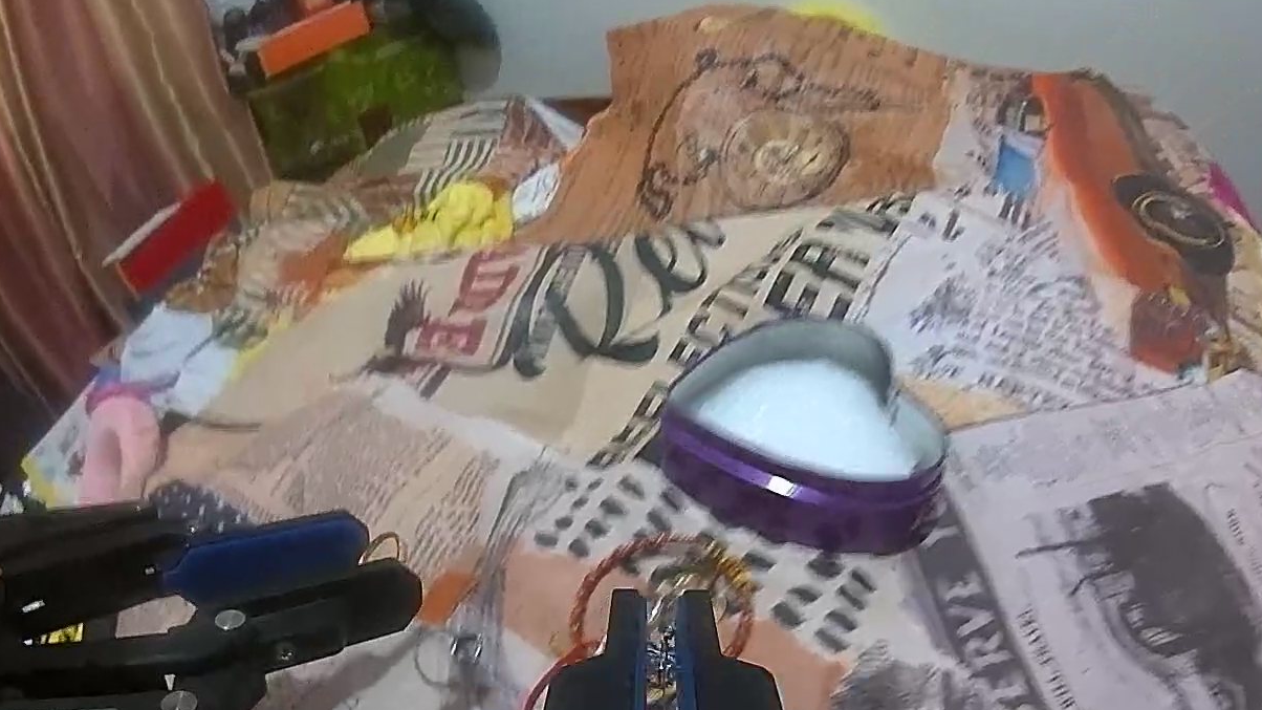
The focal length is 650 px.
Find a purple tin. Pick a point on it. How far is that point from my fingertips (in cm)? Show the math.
Where the fingertips would meet: at (651, 630), depth ≈ 12.9 cm
Purple tin: at (792, 503), depth ≈ 20.8 cm
Forward = object depth - fingertip depth = 20.8 - 12.9 = 7.9 cm
Right of the fingertips ≈ 4.7 cm
Down from the fingertips ≈ -2.0 cm
Total distance = √(forward² + right² + down²) = √(7.9² + 4.7² + (-2.0)²) = 9.4 cm
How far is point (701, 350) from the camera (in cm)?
31.9
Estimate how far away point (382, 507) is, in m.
0.254
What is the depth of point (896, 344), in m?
0.302
